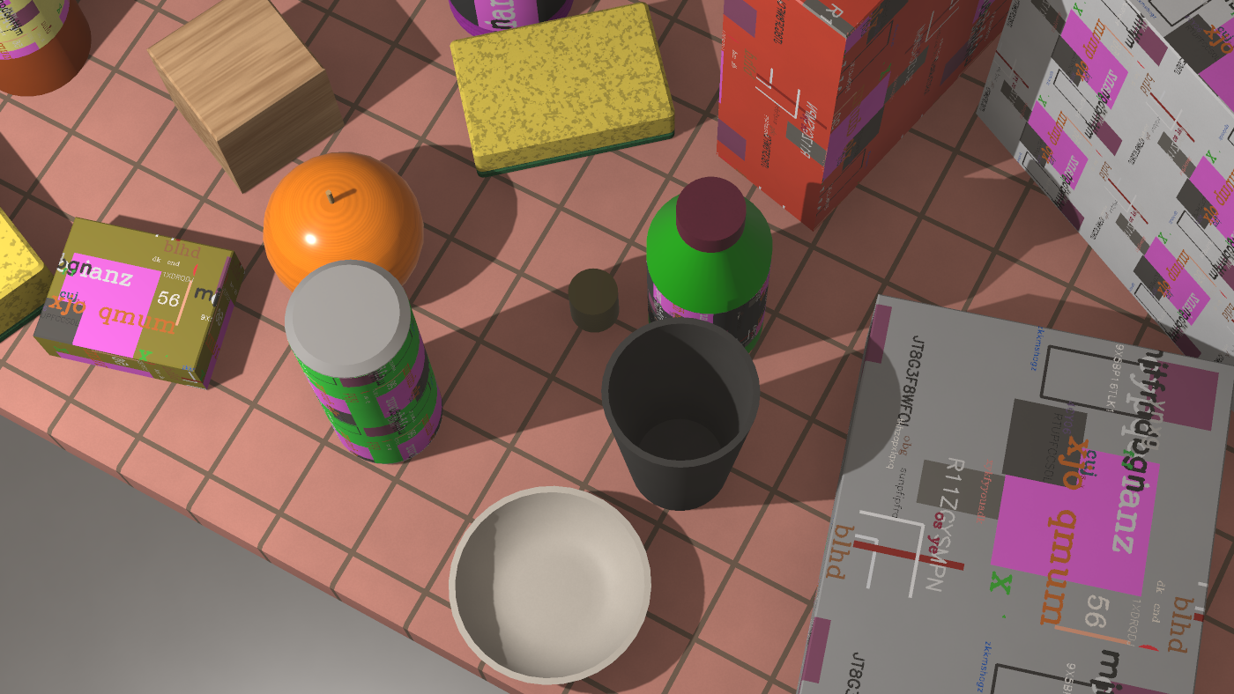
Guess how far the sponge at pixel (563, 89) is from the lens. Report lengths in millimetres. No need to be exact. 979 mm
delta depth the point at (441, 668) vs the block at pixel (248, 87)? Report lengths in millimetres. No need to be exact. 814 mm
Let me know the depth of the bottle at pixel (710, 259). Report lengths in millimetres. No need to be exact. 857 mm
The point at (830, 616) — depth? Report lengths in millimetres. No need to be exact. 855 mm
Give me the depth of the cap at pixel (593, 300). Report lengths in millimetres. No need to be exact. 944 mm
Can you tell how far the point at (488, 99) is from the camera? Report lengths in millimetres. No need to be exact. 979 mm
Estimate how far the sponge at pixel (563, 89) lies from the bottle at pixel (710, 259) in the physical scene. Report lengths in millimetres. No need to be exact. 166 mm
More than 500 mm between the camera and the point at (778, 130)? yep
